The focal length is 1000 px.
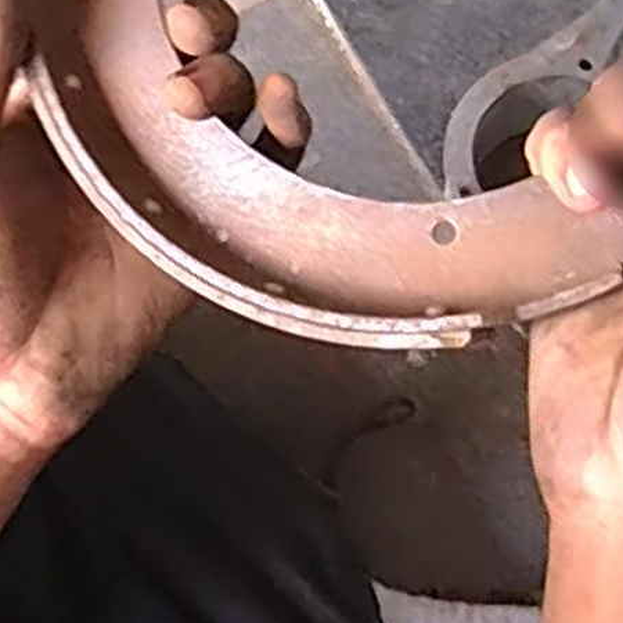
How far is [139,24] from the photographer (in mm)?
303

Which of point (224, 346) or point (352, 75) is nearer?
point (224, 346)

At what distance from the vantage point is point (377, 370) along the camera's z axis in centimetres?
56.3

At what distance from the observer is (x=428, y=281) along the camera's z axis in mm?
271

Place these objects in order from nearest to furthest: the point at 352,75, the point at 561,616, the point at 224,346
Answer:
1. the point at 561,616
2. the point at 224,346
3. the point at 352,75

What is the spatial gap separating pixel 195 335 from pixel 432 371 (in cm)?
13.2

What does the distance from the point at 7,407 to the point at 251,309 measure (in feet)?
0.277

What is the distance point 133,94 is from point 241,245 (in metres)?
0.059

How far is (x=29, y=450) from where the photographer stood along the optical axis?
0.315 metres

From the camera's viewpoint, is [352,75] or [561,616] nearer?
[561,616]

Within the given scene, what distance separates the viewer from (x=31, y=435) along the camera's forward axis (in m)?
0.312

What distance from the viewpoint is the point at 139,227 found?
28.2 cm

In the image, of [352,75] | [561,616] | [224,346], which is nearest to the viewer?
[561,616]

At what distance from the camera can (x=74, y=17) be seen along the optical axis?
0.312 m

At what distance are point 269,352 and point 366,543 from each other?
0.117m

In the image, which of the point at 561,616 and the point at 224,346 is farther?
the point at 224,346

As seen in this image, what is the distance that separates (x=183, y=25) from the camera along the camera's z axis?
28.2 centimetres

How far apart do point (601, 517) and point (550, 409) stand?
2.9 centimetres

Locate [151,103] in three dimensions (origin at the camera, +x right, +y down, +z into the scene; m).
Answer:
(-0.048, -0.063, 0.302)

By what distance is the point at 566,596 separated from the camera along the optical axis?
25.7 cm

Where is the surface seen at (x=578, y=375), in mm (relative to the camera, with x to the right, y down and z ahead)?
(68, 16, 252)

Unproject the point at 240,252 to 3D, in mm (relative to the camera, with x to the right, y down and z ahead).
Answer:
(-20, -17, 290)

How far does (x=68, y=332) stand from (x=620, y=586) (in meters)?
0.169
